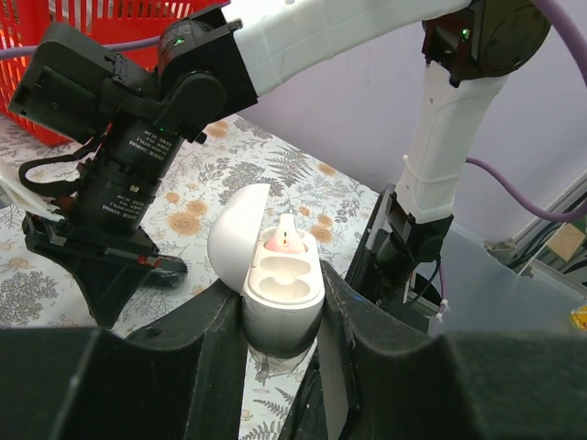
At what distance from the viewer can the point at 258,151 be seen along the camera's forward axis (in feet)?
2.357

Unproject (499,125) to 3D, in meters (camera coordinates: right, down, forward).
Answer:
(0.398, -0.183, 0.665)

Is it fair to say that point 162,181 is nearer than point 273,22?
No

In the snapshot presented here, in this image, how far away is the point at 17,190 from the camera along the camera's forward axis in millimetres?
248

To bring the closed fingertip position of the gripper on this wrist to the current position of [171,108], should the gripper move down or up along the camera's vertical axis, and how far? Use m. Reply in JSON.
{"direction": "up", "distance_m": 0.100}

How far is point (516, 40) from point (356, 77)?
17.80 inches

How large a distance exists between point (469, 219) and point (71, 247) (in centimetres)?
76.2

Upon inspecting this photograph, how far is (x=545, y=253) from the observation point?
2.728 feet

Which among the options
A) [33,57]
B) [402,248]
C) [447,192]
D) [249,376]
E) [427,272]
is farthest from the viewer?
[427,272]

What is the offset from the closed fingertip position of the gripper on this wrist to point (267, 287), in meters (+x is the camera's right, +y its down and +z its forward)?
(-0.004, 0.000, -0.048)

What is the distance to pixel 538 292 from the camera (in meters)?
0.708

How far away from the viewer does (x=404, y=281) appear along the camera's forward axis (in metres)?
0.555

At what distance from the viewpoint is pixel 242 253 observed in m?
0.096

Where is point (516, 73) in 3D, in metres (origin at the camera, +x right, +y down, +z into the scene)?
(0.400, -0.259, 0.616)

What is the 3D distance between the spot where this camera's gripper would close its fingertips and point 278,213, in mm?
448

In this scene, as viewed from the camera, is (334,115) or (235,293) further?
(334,115)

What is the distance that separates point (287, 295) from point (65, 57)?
232 millimetres

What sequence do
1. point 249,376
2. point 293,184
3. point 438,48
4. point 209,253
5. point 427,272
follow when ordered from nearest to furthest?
1. point 249,376
2. point 209,253
3. point 438,48
4. point 427,272
5. point 293,184

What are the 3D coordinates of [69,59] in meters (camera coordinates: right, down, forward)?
(-0.141, -0.107, 0.231)

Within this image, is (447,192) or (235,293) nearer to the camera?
(235,293)

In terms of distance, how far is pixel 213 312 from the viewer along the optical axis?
0.294 feet

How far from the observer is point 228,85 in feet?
0.863

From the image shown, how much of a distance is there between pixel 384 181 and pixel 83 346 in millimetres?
818

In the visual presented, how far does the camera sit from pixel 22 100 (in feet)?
0.765

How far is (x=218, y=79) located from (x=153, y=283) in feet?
0.825

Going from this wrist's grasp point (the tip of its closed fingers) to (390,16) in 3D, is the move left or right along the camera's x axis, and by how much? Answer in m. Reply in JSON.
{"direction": "right", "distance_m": 0.079}

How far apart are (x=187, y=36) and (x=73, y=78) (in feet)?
0.271
